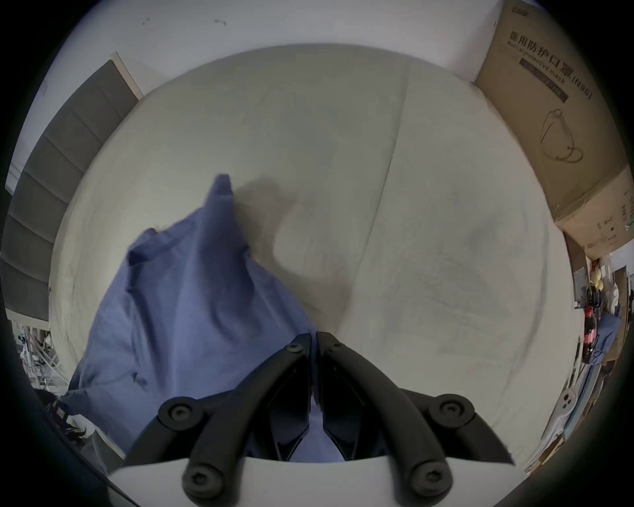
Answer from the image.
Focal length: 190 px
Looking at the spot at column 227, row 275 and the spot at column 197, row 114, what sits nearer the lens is the spot at column 227, row 275.
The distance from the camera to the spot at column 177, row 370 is 11.1 centimeters.
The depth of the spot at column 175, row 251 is 13.4 centimeters.
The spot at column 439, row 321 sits 11.8 centimeters from the camera.
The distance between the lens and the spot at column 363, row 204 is 14.2 centimeters.
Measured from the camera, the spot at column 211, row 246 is 12.5 centimeters away.
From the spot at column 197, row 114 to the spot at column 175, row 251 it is 21.8 centimeters.
